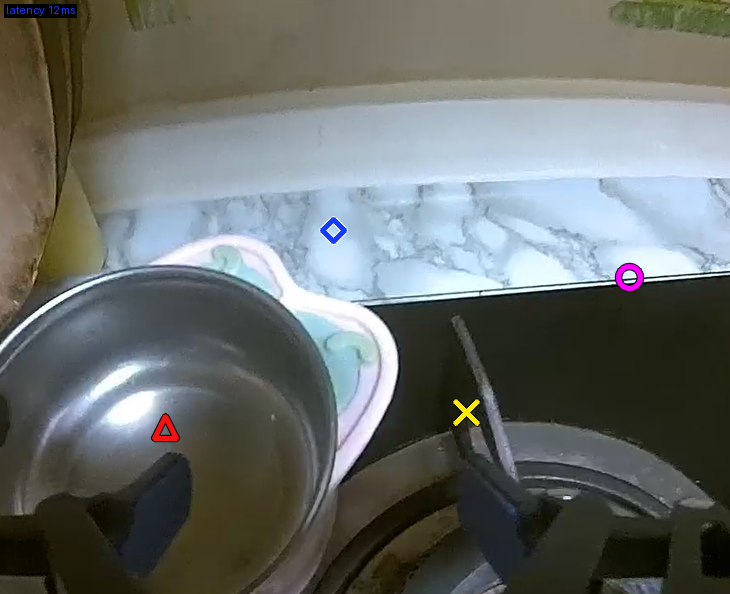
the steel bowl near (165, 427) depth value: 190 mm
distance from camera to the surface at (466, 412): 208 mm
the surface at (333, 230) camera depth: 329 mm
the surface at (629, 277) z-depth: 304 mm
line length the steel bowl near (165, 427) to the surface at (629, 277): 239 mm
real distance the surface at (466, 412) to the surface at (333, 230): 151 mm
